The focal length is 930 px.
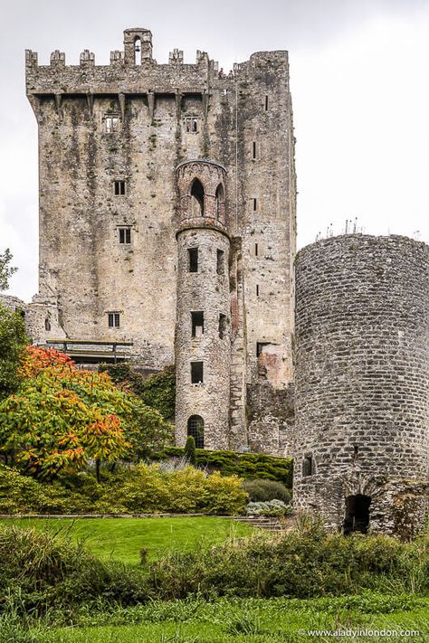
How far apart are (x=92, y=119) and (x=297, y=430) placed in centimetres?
3569

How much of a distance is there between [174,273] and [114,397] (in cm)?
2587

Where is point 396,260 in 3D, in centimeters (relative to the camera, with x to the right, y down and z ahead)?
(440, -146, 2241)

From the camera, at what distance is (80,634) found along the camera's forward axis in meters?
12.6

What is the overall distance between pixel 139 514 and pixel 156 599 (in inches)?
378

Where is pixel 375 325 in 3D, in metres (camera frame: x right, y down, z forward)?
(3.81, 0.09, 22.00)

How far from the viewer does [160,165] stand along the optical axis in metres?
53.8

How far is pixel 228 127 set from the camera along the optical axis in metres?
54.2

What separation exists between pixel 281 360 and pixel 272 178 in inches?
426

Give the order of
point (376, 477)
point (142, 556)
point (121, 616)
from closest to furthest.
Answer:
point (121, 616)
point (142, 556)
point (376, 477)

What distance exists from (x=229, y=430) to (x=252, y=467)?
6.18 m

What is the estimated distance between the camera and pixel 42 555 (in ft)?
50.0

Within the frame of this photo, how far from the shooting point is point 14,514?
74.3 feet

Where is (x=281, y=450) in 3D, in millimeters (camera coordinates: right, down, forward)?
(3159, 6146, 44062)

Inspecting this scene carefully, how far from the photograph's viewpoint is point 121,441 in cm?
2481

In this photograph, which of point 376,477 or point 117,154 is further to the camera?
point 117,154

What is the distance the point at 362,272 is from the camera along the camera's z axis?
2230 cm

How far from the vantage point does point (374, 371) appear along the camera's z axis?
21766mm

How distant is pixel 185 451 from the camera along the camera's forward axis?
34.9 m

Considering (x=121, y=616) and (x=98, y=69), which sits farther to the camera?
(x=98, y=69)

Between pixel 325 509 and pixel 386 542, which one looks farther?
pixel 325 509

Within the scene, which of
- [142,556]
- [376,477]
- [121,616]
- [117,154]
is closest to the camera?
[121,616]

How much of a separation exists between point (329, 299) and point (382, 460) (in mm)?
4047
